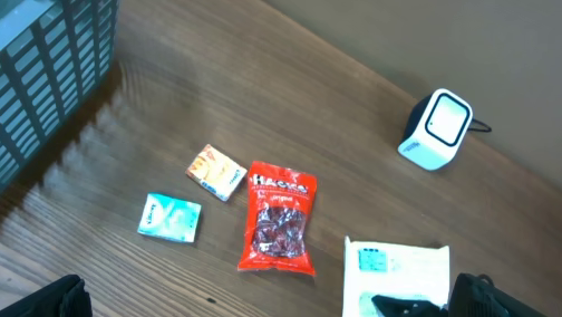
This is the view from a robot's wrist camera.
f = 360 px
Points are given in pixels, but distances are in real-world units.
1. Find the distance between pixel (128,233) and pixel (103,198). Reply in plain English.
Pixel (128,233) and pixel (103,198) are 6.0 centimetres apart.
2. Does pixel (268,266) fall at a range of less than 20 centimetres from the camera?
No
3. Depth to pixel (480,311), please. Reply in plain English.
The camera is separated from pixel (480,311) by 8.3 centimetres.
